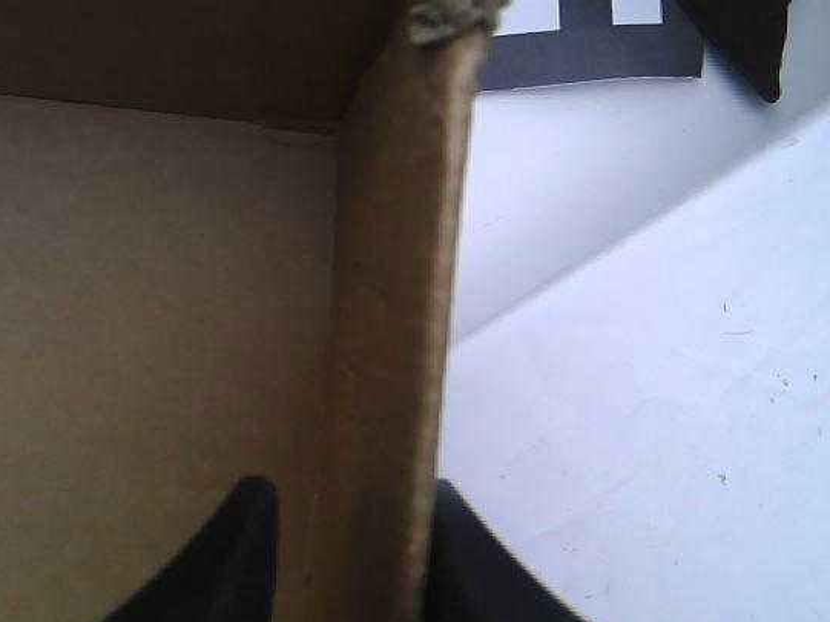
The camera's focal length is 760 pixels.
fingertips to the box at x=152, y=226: 3.6 inches
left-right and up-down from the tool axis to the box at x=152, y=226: left: 1.8 inches, up: 1.3 inches
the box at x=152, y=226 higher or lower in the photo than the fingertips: higher
